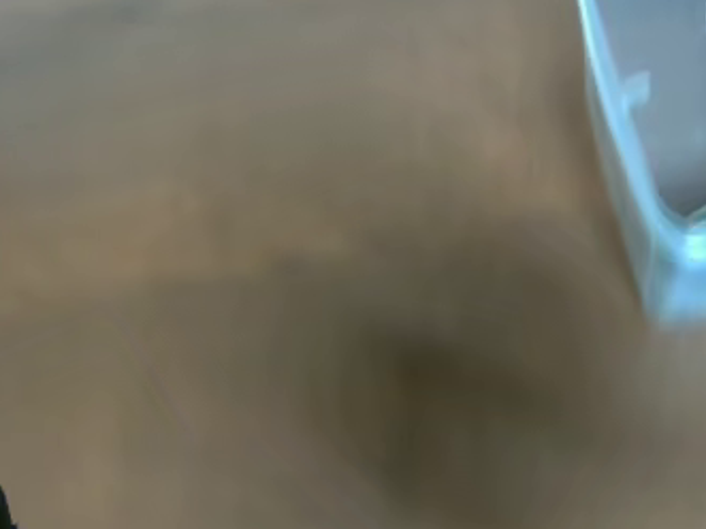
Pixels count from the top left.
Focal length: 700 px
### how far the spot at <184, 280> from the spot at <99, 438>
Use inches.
That's roughly 3.9 inches.

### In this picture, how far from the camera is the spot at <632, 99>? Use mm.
405 millimeters.

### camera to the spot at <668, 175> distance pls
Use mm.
Approximately 376 millimeters.

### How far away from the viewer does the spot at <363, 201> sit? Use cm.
Around 41.7 centimeters.

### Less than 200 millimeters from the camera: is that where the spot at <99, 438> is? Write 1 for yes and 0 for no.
0

